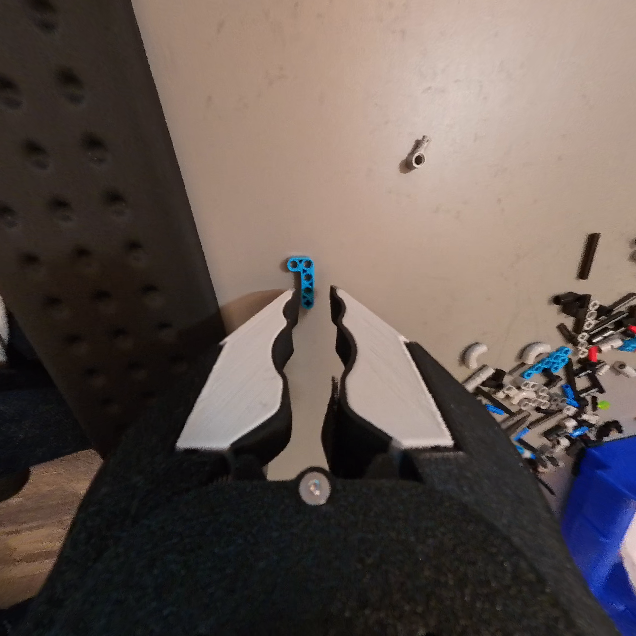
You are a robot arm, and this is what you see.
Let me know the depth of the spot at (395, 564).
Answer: Approximately 4.2 cm.
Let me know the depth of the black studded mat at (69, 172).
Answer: Approximately 11.6 cm.
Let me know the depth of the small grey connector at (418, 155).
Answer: Approximately 14.3 cm.
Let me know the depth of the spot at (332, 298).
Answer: Approximately 13.2 cm.
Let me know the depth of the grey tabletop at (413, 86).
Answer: Approximately 13.6 cm.
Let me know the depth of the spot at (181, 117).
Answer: Approximately 13.0 cm.
